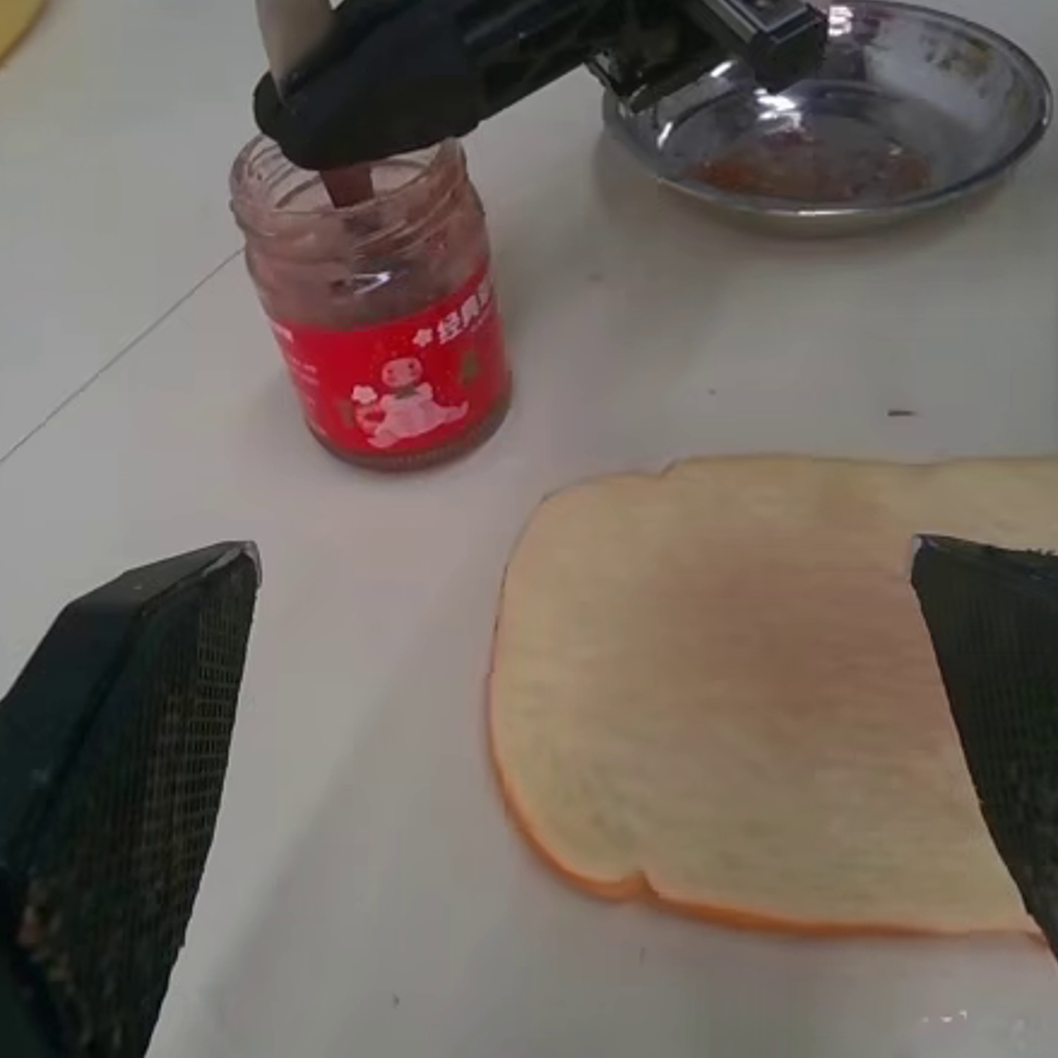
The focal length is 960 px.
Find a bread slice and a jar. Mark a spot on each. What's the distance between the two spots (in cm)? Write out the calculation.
Bread slice: pixel (724, 734), depth ≈ 18.0 cm
Jar: pixel (376, 289), depth ≈ 20.5 cm
Difference across the image ≈ 11.3 cm
Depth difference = 20.5 - 18.0 = 2.5 cm
Distance = √(difference across the image² + depth difference²) = √(11.3² + 2.5²) = 11.6 cm
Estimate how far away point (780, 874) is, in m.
0.16
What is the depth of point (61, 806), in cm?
6.0
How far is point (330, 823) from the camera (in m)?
0.19
